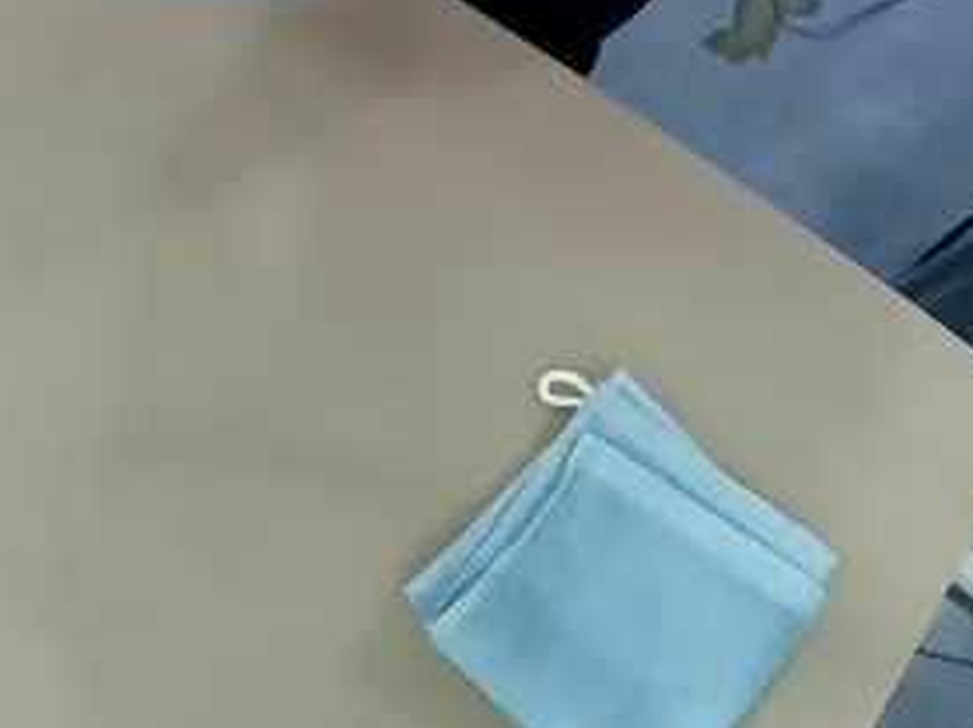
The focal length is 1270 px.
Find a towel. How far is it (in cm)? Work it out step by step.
Position in the image: (624, 596)
Endpoints: (511, 483), (748, 711)
Apparent size = √((748 − 511)² + (711 − 483)²) = 329 px
Real size ≈ 17.3 cm
Depth = focal length × real size ÷ apparent size = 1270 × 17.3 ÷ 329 = 66.8 cm
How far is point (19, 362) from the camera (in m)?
0.653
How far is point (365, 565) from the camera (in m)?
0.664
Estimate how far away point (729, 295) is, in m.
0.731
